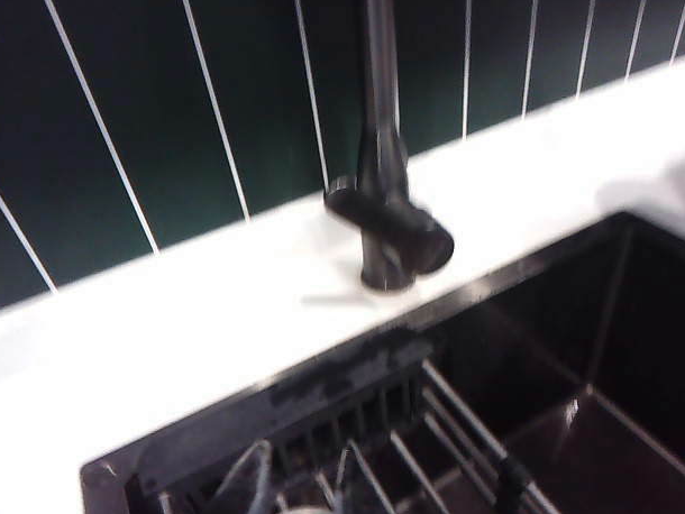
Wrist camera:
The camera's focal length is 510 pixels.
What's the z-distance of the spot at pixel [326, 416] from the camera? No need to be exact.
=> about 35 cm
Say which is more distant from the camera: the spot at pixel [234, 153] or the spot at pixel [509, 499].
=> the spot at pixel [234, 153]
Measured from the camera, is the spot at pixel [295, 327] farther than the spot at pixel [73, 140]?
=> yes
